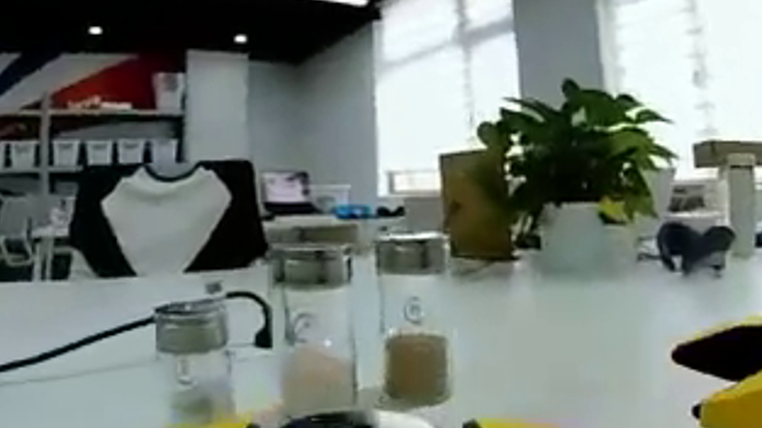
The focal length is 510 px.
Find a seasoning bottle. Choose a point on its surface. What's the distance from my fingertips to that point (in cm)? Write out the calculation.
Where the fingertips would meet: at (356, 395), depth ≈ 12.4 cm
Seasoning bottle: at (412, 258), depth ≈ 34.8 cm
Forward = object depth - fingertip depth = 34.8 - 12.4 = 22.4 cm
Right of the fingertips ≈ 3.4 cm
Down from the fingertips ≈ -0.9 cm
Total distance = sqrt(forward^2 + right^2 + down^2) = sqrt(22.4^2 + 3.4^2 + (-0.9)^2) = 22.7 cm
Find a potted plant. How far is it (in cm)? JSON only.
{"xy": [580, 156], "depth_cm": 89.6}
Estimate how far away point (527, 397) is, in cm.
35.3
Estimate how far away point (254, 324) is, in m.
0.60
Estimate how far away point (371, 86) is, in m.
4.62
